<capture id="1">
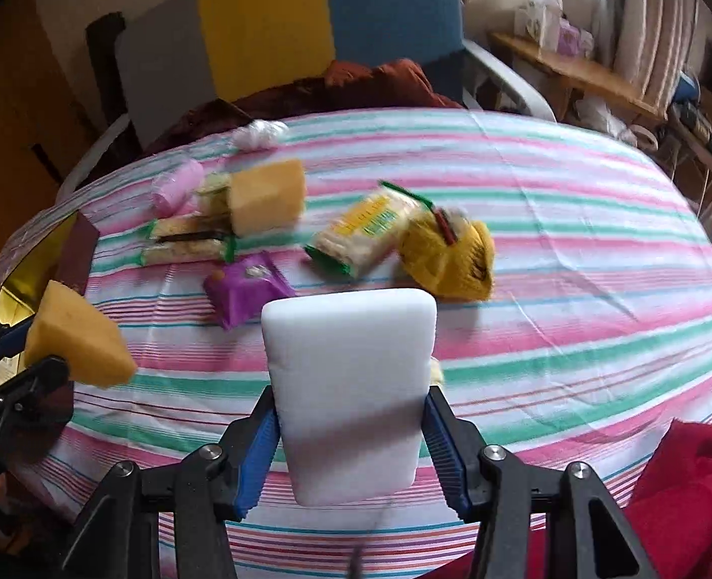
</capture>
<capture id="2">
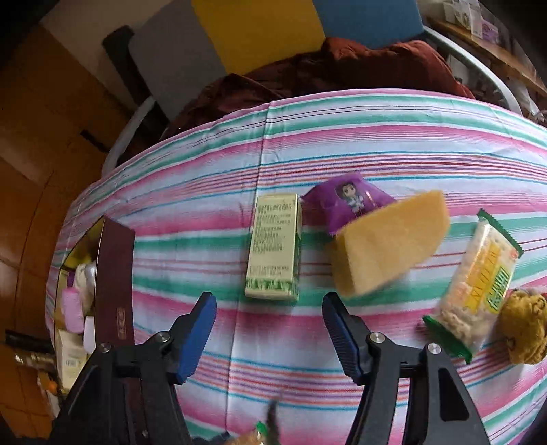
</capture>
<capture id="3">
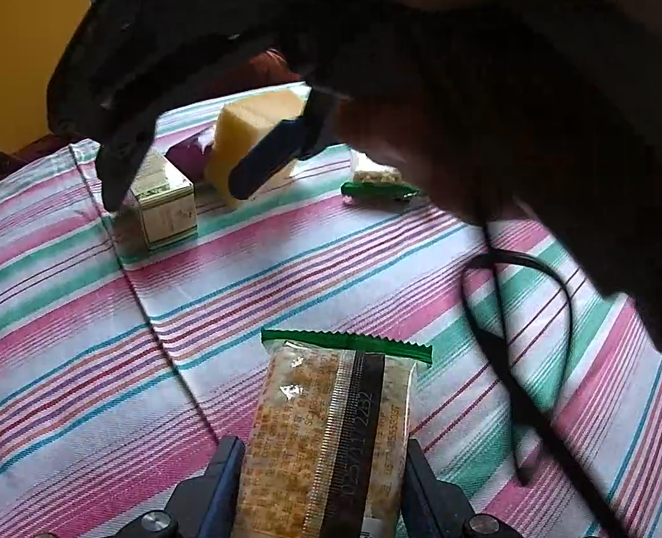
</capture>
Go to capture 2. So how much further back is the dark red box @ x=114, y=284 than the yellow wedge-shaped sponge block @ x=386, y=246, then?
It's 4.1 inches deeper.

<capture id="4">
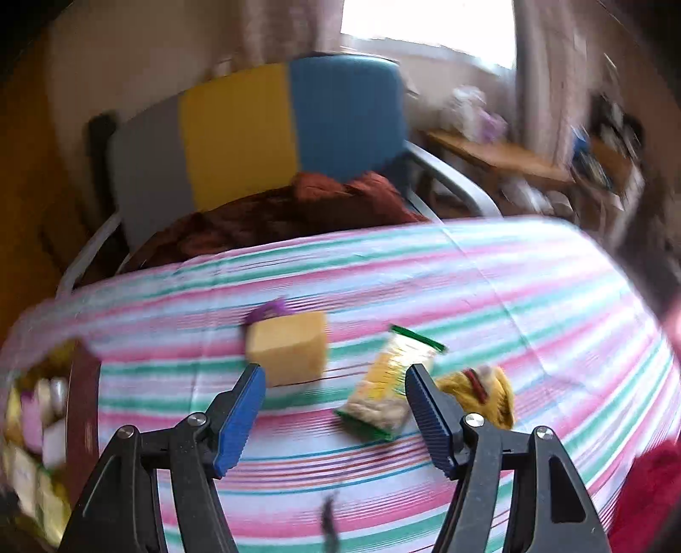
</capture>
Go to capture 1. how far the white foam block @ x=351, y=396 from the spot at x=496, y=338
About 5.8 inches apart.

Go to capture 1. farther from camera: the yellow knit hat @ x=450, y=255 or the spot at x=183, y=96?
Farther: the spot at x=183, y=96

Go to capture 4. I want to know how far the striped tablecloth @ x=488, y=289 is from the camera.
I'd estimate 11.6 inches.

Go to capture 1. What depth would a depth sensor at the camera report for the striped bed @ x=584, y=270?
Around 9.1 inches.

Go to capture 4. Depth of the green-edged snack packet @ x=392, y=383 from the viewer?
Around 8.1 inches.

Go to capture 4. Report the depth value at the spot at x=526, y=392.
About 7.7 inches from the camera.

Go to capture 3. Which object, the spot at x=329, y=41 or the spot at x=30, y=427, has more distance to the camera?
the spot at x=30, y=427

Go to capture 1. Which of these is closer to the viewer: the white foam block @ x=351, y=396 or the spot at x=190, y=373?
Pretty sure it's the white foam block @ x=351, y=396.

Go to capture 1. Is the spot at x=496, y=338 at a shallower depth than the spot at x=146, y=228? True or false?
True

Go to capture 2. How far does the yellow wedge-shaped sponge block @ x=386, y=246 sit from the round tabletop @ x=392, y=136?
It's about 5.9 inches.

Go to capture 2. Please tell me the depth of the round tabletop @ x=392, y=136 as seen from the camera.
That's 6.5 inches.

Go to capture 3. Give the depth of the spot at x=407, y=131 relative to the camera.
Somewhere near 3.3 inches.

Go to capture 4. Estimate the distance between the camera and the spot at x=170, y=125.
It's roughly 24.2 inches from the lens.

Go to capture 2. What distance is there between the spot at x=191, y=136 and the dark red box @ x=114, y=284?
I'd say 9.4 inches.

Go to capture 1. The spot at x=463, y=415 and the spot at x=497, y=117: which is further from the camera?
The spot at x=497, y=117.

